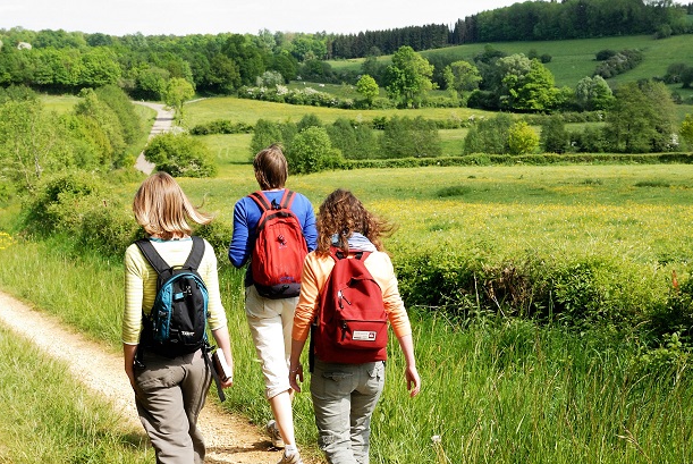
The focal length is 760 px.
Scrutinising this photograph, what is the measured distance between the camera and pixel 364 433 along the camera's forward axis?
489 cm

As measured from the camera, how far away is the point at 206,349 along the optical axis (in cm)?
460

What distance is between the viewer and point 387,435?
236 inches

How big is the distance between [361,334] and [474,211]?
57.2ft

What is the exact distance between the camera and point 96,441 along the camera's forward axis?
6361 millimetres

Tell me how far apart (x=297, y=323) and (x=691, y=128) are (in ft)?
241

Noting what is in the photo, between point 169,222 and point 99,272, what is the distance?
1139 cm

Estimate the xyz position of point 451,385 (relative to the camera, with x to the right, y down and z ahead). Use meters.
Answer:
(0.90, 1.31, 6.44)

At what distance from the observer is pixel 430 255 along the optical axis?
9.91m

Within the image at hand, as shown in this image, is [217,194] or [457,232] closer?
[457,232]

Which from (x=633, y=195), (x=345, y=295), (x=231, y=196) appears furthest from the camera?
(x=231, y=196)

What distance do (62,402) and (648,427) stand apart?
531 cm

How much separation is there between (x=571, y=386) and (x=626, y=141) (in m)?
72.0

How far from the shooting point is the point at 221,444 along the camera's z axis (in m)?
6.64

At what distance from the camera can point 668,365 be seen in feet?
21.5

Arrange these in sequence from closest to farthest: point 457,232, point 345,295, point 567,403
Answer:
point 345,295 → point 567,403 → point 457,232

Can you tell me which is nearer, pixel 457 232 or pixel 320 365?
pixel 320 365

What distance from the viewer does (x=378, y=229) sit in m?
4.80

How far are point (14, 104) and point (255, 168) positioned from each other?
190 feet

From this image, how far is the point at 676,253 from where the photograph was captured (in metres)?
11.2

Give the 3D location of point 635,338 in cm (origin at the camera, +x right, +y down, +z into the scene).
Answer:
(280, 103, 725)

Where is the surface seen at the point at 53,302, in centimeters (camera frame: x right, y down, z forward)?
(-501, 121, 1324)

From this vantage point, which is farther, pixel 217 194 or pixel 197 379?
pixel 217 194
